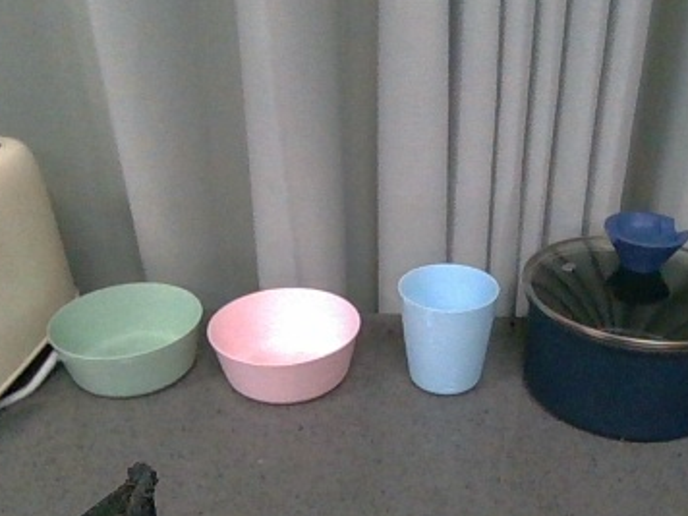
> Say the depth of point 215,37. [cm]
63.0 centimeters
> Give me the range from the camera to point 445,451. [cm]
51.9 centimeters
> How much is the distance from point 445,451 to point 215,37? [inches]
14.4 inches
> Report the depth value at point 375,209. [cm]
68.0 centimeters
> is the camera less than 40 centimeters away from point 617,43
Nope
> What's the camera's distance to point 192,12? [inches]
24.4 inches
